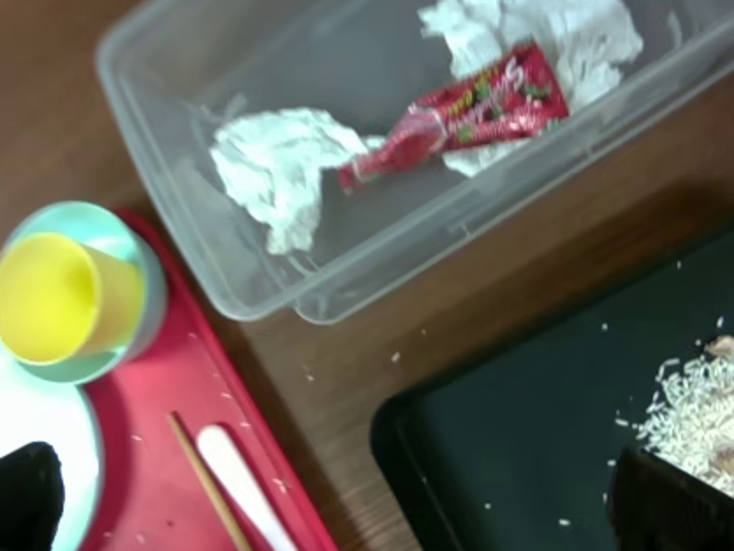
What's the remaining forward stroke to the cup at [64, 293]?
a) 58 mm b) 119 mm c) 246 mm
c
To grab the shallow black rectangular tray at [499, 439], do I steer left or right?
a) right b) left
a
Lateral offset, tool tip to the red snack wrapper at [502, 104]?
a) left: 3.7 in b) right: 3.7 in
b
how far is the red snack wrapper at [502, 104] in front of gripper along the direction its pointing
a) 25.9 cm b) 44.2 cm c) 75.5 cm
a
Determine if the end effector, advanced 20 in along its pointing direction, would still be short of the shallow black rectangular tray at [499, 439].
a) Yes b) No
b
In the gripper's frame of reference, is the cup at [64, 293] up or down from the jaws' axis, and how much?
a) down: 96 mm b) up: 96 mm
a
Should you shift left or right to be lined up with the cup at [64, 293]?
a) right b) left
b
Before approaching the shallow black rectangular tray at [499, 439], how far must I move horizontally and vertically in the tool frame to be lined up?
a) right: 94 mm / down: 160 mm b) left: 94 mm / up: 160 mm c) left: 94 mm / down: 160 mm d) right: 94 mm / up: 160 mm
a
